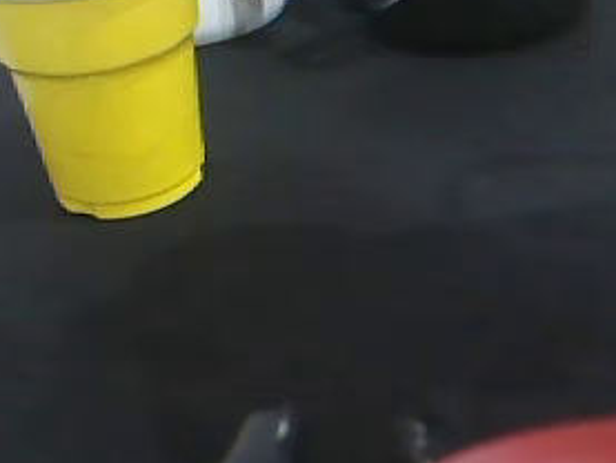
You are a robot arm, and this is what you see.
Would pixel x=512, y=399 be farther from the viewpoint than pixel x=570, y=270? Reply YES or NO. Answer: NO.
Would the yellow cup at pixel x=107, y=56 be farther from the viewpoint than pixel x=601, y=87? Reply YES or NO. Answer: NO.
Would pixel x=58, y=243 be farther from the viewpoint than pixel x=534, y=3? Reply YES or NO. Answer: NO.
Could you estimate how far pixel x=432, y=263 is from the camera? Answer: 29.1 cm.
What's the camera's distance to pixel x=259, y=254? Answer: 30.4 cm.
